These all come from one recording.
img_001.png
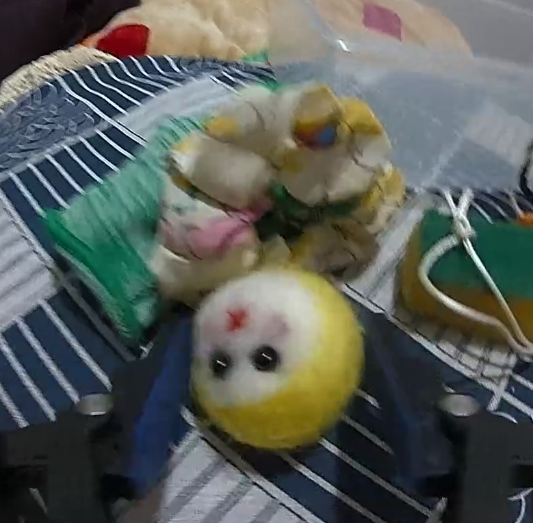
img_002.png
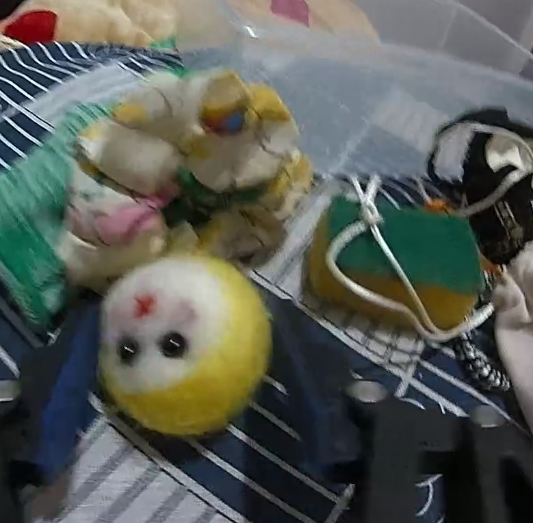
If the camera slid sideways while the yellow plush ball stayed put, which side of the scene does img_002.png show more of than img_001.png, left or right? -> right
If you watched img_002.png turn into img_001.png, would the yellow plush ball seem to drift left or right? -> right
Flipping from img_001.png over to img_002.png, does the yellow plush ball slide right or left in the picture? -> left
